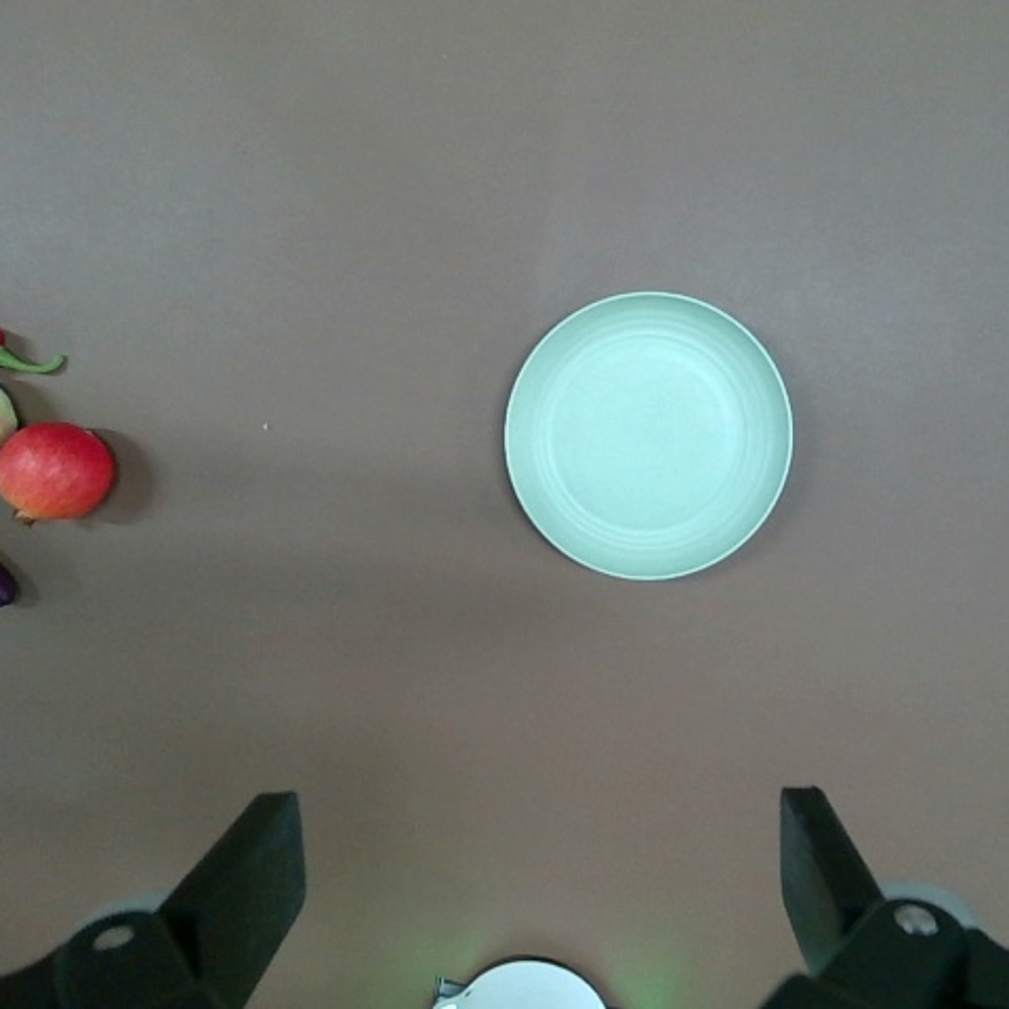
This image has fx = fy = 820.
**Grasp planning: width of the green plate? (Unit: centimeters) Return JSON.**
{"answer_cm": 22.6}

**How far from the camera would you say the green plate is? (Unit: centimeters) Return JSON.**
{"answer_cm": 64.8}

